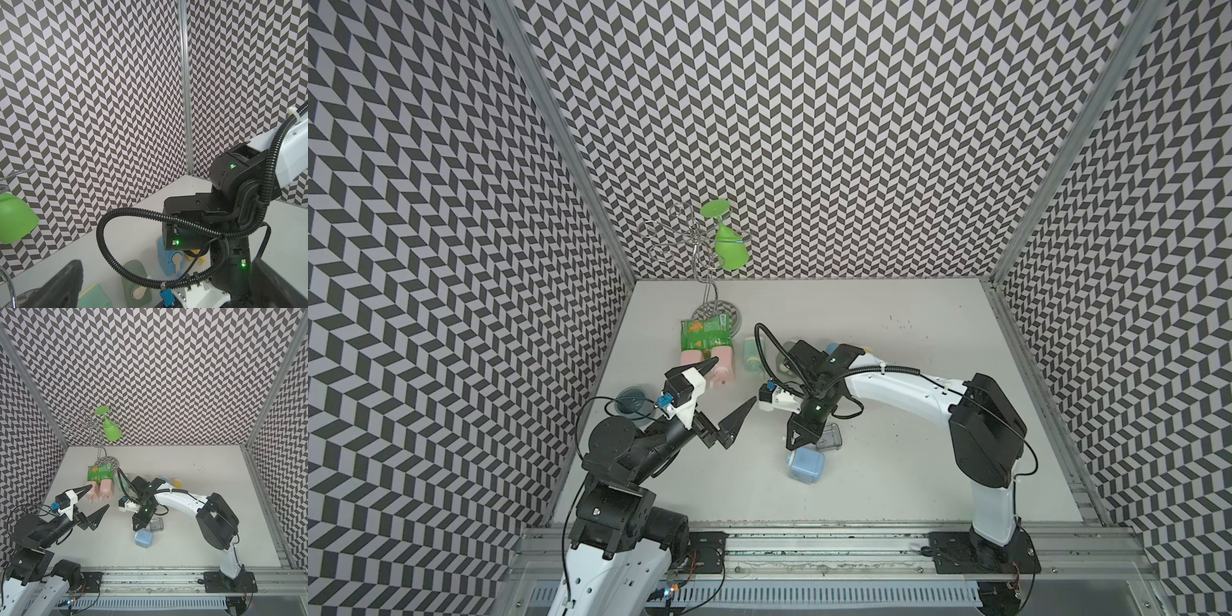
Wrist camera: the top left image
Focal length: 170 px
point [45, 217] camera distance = 0.564 metres
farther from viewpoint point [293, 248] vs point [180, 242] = point [293, 248]
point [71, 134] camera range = 0.577 metres
